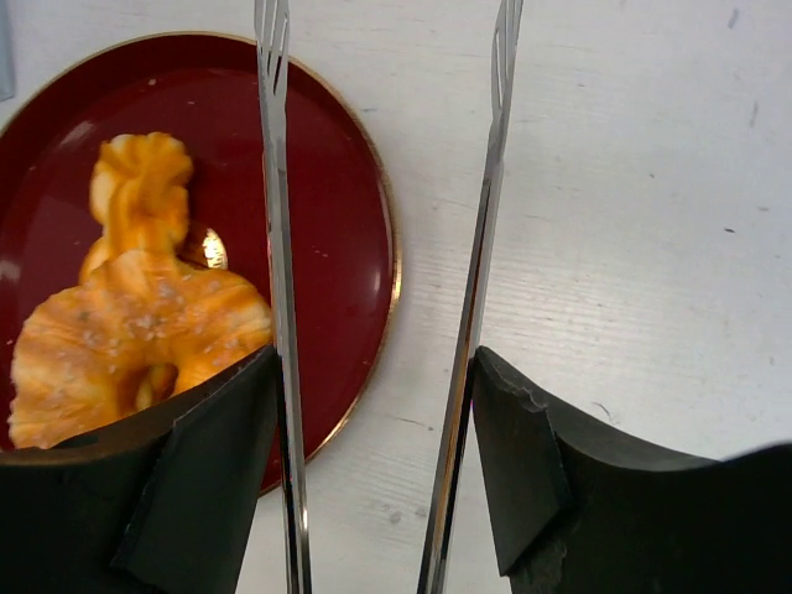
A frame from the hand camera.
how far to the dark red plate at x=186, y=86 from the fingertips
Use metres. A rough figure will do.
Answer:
0.28 m.
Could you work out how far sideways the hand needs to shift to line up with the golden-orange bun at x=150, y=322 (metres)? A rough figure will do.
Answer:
0.12 m to the left.
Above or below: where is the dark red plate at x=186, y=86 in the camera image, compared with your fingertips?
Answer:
Above.
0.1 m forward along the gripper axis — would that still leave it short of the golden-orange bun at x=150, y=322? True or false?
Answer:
False.
